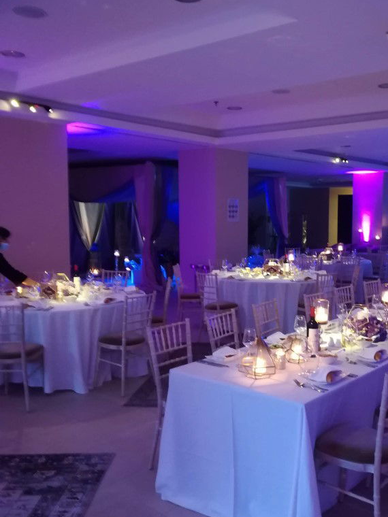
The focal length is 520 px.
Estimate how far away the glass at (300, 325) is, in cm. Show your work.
Endpoints: (300, 315), (300, 335)
Real span ≈ 14.3 cm
Span in pixels = 335 - 315 = 20 px
Distance = focal length * real span / span in pixels = 520 * 14.3 / 20 = 371.8 cm
